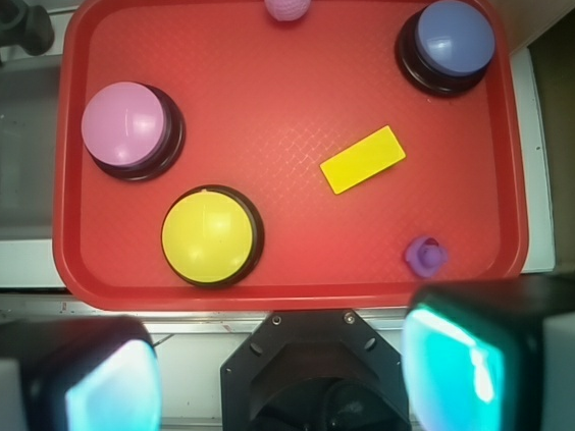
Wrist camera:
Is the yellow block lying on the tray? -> Yes, it is.
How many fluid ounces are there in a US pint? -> There are 16 US fluid ounces in a US pint.
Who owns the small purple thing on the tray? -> Can't tell from the photo.
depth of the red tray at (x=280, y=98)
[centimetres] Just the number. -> 30.3
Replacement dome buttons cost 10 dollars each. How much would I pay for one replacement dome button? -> One replacement dome button costs 10 dollars.
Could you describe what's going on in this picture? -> A red tray seen from above holds pink, yellow and blue dome buttons with dark bases, along with a yellow block, a small purple object and a pink textured ball at the top edge. Dark gripper fingers with glowing turquoise surfaces reach in at the bottom corners, with a black bracket between them.
